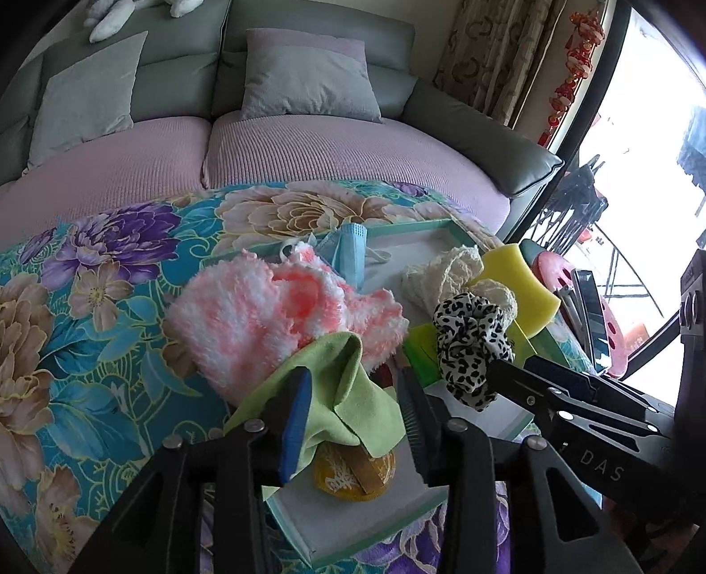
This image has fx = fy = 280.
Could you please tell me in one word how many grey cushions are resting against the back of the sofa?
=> Two
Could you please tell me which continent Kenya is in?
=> Kenya is in Africa.
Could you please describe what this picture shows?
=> A black gripper reaches over a tray of cloths and small household items on a floral-covered surface, with a sofa behind it.
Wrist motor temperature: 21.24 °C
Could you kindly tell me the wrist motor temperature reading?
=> 21.24 °C
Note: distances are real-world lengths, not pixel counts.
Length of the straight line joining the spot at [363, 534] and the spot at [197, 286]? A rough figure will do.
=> approx. 18 centimetres
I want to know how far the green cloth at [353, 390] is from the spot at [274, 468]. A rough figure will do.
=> approx. 8 centimetres
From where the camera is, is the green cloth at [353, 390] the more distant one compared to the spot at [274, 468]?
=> yes
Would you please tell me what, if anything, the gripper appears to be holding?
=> Nothing, its jaws look open
